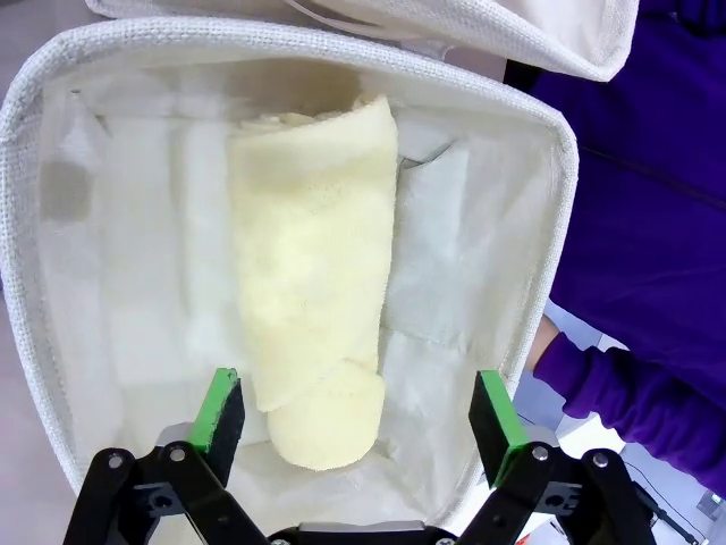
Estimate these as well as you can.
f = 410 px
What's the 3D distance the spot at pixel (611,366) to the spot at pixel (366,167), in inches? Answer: around 16.3 in
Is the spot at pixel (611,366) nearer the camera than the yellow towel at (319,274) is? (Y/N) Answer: N
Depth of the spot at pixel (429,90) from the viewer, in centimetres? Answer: around 14.5 cm
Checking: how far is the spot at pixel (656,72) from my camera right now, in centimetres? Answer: around 27.1 cm
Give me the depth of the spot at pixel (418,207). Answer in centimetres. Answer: around 26.3 cm
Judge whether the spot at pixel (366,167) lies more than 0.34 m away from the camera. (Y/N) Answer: N
